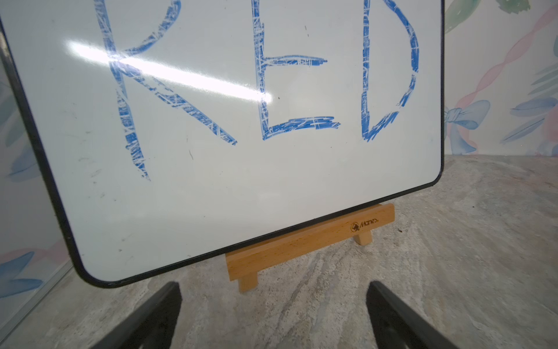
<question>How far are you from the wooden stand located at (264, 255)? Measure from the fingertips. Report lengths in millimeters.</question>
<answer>85 millimeters</answer>
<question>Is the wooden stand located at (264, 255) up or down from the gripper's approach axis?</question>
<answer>down</answer>
